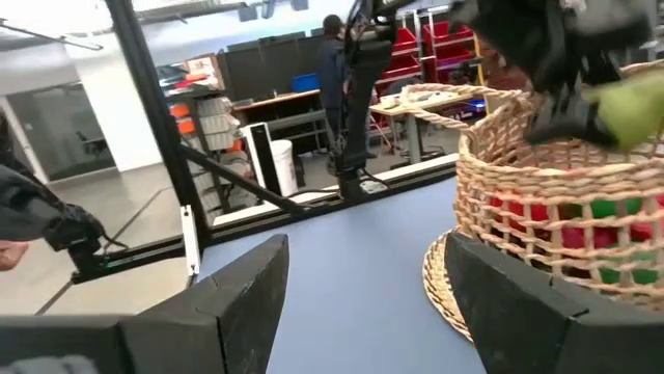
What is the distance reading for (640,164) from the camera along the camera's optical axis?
0.25 m

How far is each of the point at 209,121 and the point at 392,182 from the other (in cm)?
197.4

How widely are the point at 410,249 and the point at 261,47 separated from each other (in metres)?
3.87

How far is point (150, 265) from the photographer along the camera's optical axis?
0.73 m

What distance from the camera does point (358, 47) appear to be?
546 mm

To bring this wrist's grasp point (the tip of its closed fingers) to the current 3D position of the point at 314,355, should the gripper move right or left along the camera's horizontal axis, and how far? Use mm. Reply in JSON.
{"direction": "left", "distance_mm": 33}

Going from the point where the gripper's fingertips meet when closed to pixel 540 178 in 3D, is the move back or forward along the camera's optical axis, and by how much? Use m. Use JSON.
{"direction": "forward", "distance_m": 0.185}

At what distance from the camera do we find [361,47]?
546mm

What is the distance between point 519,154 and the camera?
511 millimetres

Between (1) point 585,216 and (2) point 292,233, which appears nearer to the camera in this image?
(1) point 585,216

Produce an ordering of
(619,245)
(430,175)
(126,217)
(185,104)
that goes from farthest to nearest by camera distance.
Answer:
1. (126,217)
2. (185,104)
3. (430,175)
4. (619,245)

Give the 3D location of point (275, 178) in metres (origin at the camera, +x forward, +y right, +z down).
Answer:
(2.441, -0.425, -0.077)

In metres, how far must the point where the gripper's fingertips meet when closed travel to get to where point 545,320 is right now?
0.06

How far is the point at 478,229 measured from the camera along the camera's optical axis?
1.276 ft

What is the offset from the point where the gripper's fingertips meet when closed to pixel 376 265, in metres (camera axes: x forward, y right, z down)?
(0.431, 0.057, 0.105)

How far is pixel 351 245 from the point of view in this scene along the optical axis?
24.21 inches

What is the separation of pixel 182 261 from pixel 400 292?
47.3cm

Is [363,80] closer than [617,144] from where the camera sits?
No

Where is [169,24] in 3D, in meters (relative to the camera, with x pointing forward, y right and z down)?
(4.299, -2.123, -2.120)

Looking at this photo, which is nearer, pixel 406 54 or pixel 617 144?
pixel 617 144

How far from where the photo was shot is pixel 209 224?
74.9cm

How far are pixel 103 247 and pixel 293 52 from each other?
3.70 m

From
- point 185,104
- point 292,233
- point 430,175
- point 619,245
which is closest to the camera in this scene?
point 619,245

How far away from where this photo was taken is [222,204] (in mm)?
2645

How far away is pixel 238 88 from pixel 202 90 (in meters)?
1.55

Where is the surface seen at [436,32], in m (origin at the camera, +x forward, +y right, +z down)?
(3.967, 1.216, -1.852)

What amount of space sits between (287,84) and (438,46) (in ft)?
6.05
